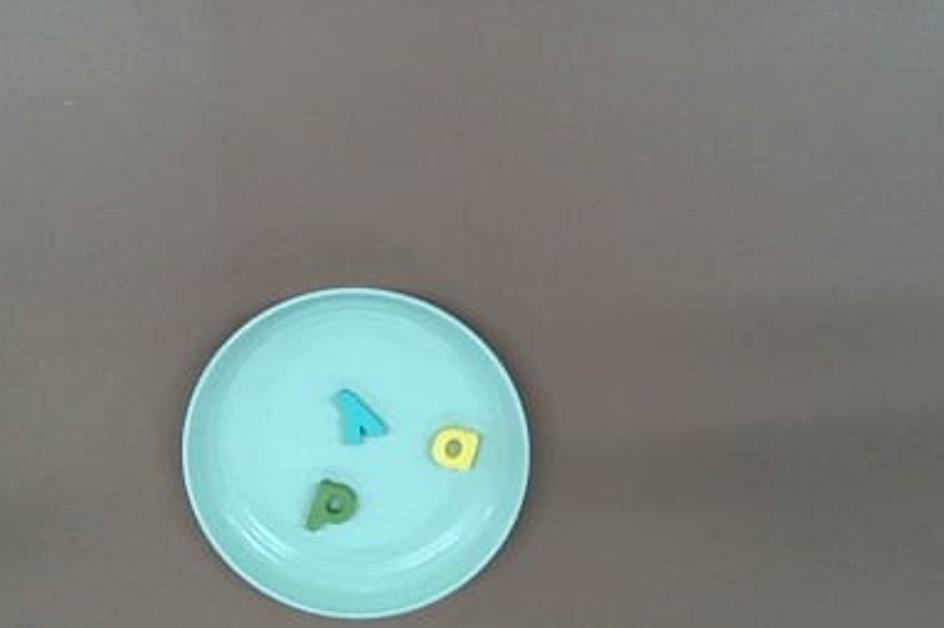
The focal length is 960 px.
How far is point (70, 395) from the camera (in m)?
0.57
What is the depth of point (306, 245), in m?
0.55
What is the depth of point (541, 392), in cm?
56.1
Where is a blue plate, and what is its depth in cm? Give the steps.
Location: (356, 432)
Endpoints: (183, 453), (528, 453)
Size in pixels = 528 - 183 = 345 px
Actual size: about 19.7 cm
Depth = focal length * actual size / size in pixels = 960 * 19.7 / 345 = 54.8 cm
